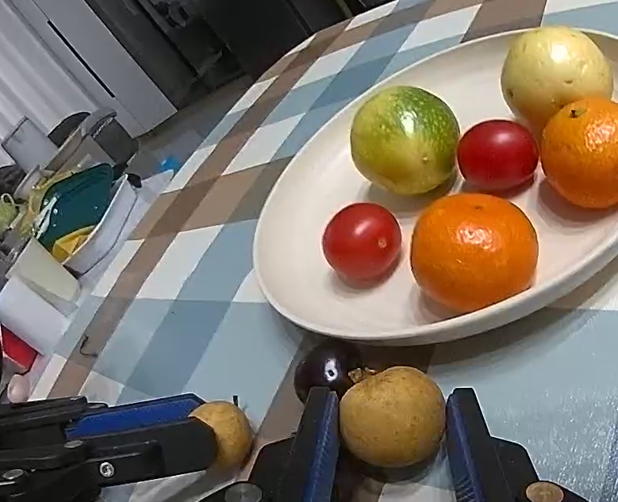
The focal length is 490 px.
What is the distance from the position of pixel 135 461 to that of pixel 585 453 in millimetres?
150

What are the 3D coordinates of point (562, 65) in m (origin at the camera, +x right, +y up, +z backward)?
(0.109, 0.086, -0.185)

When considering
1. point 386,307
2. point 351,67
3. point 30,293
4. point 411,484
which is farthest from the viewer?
point 30,293

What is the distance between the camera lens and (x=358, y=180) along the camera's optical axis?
0.303 m

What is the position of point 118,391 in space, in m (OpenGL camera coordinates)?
(-0.145, -0.100, -0.333)

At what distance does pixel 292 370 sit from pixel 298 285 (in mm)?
43

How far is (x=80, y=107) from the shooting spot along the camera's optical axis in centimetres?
403.2

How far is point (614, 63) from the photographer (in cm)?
21.2

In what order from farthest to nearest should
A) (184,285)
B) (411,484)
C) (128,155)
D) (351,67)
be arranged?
(128,155), (351,67), (184,285), (411,484)

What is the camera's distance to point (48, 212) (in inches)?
42.60

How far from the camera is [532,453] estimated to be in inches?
5.40

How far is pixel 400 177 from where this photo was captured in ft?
0.769

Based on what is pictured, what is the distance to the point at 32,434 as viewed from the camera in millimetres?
173

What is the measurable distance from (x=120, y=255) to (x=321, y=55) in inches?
13.69

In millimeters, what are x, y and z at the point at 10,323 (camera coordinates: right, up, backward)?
(-591, -127, -817)

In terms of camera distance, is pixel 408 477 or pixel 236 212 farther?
pixel 236 212

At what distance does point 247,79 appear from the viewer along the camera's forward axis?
3.542m

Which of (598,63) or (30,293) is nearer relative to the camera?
(598,63)

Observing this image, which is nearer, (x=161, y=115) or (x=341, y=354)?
(x=341, y=354)

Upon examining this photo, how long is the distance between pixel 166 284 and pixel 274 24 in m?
2.753

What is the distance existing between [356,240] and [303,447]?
0.132 m

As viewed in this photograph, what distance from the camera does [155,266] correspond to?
438 millimetres

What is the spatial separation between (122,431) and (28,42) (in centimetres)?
474.7
